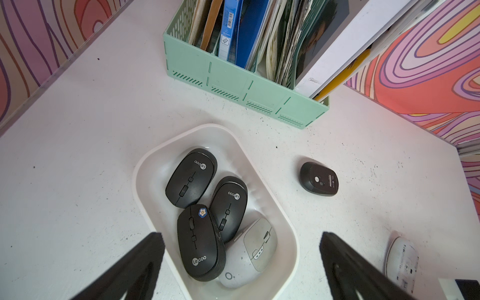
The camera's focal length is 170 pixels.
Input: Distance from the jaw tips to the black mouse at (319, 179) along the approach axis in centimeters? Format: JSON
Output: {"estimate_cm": 21.4}
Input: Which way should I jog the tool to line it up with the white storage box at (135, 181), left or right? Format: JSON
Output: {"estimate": "left"}
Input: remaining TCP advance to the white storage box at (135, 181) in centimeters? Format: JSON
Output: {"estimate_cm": 10.7}
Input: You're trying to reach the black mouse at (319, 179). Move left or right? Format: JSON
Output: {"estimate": "right"}
